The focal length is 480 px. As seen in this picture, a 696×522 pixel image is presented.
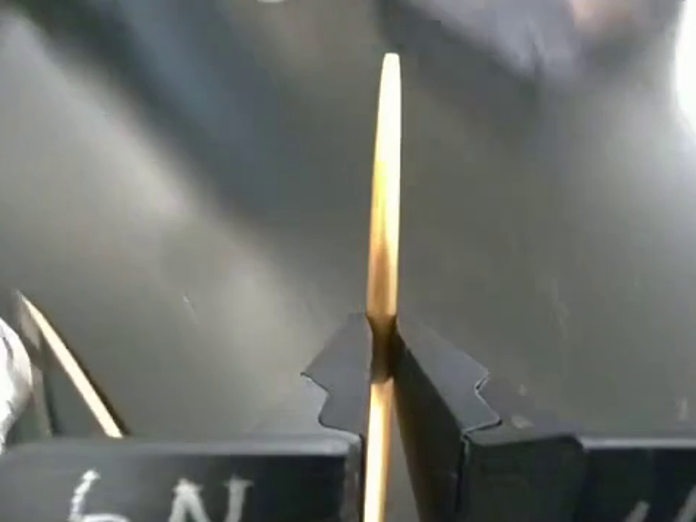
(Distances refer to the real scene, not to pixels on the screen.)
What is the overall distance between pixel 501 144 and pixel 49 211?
301mm

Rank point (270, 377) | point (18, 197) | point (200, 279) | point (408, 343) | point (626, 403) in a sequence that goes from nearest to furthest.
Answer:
1. point (408, 343)
2. point (626, 403)
3. point (270, 377)
4. point (200, 279)
5. point (18, 197)

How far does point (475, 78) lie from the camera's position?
0.29 meters

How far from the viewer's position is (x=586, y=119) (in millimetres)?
261

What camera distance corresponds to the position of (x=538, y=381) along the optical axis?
0.692 ft

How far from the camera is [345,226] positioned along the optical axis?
0.27m

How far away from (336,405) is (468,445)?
18mm

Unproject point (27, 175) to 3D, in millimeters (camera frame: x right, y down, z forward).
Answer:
(-238, -64, 350)

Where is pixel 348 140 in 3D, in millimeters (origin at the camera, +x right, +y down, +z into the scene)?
(0, -73, 290)

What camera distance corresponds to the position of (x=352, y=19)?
1.098ft

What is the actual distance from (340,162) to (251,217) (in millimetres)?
62

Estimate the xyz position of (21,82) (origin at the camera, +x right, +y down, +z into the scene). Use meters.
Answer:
(-0.281, -0.153, 0.405)

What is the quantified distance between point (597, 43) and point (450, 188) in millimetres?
128

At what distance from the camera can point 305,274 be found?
0.26 meters

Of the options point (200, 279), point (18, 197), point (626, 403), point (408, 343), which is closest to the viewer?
point (408, 343)

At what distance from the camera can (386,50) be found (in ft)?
1.03

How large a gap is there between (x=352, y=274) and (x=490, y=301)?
2.80 inches

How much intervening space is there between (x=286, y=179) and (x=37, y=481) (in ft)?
0.86

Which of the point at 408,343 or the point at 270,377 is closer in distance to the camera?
the point at 408,343

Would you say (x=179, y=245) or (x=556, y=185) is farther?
(x=179, y=245)

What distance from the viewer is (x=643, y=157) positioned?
0.802 feet

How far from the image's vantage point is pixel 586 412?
0.20 metres

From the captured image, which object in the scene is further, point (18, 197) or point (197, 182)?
point (18, 197)
